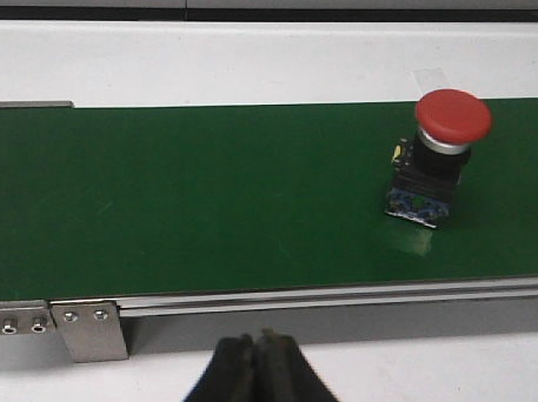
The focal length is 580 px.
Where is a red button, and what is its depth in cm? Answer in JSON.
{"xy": [451, 115], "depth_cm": 30.7}
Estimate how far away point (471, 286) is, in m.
0.33
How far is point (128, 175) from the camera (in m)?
0.36
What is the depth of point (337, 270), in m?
0.32
